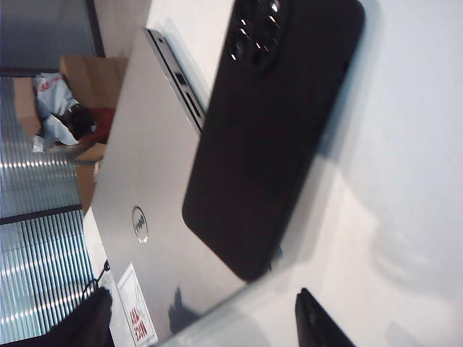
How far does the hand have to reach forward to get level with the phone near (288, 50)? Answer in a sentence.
I'd say 11.4cm.
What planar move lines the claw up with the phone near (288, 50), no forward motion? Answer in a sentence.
I'd say 3.3cm to the right and 4.7cm up.
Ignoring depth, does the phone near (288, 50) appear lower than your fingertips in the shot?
No.
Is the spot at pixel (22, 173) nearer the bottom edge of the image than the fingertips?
No.
